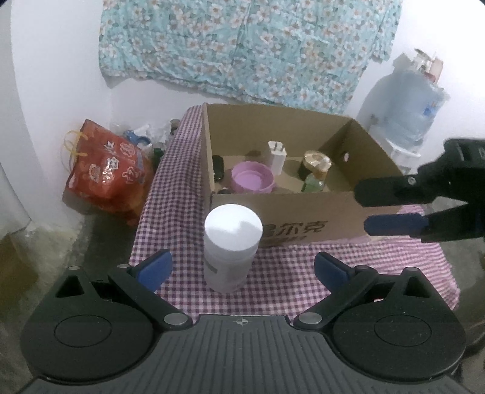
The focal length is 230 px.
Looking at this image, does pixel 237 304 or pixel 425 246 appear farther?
pixel 425 246

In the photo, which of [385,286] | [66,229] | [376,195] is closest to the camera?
[385,286]

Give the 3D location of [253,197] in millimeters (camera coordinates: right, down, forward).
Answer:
(10, -3, 213)

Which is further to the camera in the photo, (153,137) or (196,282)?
(153,137)

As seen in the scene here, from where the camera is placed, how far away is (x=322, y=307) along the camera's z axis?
0.221ft

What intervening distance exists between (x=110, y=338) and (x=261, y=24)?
3.333 feet

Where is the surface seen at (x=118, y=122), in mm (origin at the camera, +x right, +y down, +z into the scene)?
(-635, -398, 996)

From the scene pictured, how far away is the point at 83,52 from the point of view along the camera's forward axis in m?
0.56

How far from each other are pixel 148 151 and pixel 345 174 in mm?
808

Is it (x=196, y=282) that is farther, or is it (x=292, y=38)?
(x=292, y=38)

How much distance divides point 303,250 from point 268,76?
85.2 cm

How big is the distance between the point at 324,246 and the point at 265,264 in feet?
0.32

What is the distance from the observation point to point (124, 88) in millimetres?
875

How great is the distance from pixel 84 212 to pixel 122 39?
0.75m

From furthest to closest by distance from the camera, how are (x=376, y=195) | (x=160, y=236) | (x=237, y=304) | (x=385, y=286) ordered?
(x=160, y=236)
(x=237, y=304)
(x=376, y=195)
(x=385, y=286)

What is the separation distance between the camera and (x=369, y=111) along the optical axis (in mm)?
1028

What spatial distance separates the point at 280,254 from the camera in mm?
293

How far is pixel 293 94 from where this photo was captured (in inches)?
37.95

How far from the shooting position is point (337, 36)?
2.456 feet

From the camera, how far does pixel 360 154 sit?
1.308 feet

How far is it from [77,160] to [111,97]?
1.707 ft

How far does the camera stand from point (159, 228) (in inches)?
11.51

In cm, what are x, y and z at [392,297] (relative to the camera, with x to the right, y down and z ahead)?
(5.3, 3.5, 6.4)
